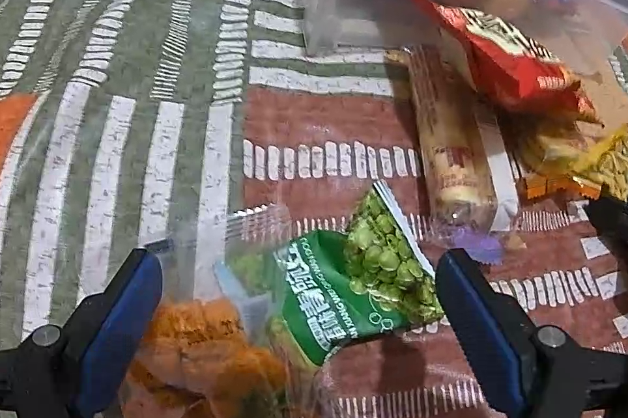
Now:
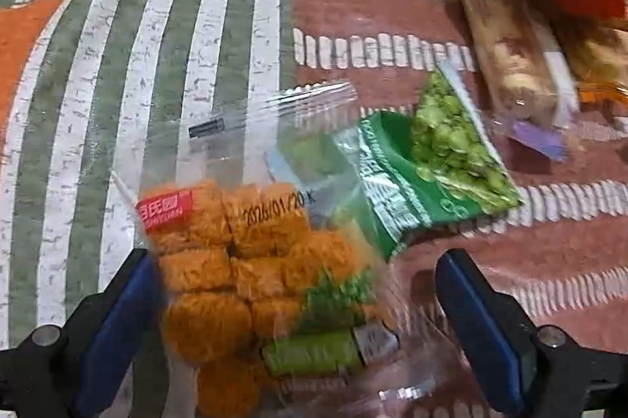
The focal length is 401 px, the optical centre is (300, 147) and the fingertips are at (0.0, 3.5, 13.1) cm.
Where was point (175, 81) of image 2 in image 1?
[134, 194]
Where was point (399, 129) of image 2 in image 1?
[334, 247]
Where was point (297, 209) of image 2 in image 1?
[237, 322]
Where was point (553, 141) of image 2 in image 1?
[490, 245]
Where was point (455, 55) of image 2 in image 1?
[400, 160]
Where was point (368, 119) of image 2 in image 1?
[306, 237]
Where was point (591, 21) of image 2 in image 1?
[543, 115]
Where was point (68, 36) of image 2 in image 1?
[37, 145]
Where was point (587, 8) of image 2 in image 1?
[536, 107]
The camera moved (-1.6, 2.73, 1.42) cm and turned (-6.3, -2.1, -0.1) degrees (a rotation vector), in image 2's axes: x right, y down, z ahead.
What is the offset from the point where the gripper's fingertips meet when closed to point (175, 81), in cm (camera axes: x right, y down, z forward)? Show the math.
Match in image 1: (134, 194)
Lens distortion: too large to triangulate
Depth by eye ≈ 14.6 cm
Right of the camera ≈ -4.8 cm
Down from the camera ≈ -2.5 cm
From the fingertips = (right, down, depth) - fingertips = (-4.8, -2.5, 14.6) - (0.0, 3.5, 13.1) = (-4.8, -6.0, 1.5) cm
Between the fingers? no
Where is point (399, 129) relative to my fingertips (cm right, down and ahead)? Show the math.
Match in image 1: (334, 247)
Lens distortion: small
Corrected for the turn = (334, 247) rotated by (6.3, 2.1, 0.1) degrees = (348, 202)
Shift in y = 202 - 129 = 73 px
Pixels from centre = 202 - 147 = 55 px
Depth = (focal length * move down - pixels from centre * move ahead) / shift = (401 * 2.73 - 55 * 1.42) / 73 = (1094.73 - 78.1) / 73 = 1016.63 / 73 = 13.9 cm
Right of the camera = (x - centre x) * depth / focal length = (399 - 300) * 13.9 / 401 = 3.4 cm
Down from the camera = (y - centre y) * depth / focal length = (129 - 147) * 13.9 / 401 = -0.6 cm
From the fingertips = (right, down, depth) - fingertips = (3.4, -0.6, 13.9) - (0.0, 3.5, 13.1) = (3.4, -4.1, 0.8) cm
Between the fingers? no
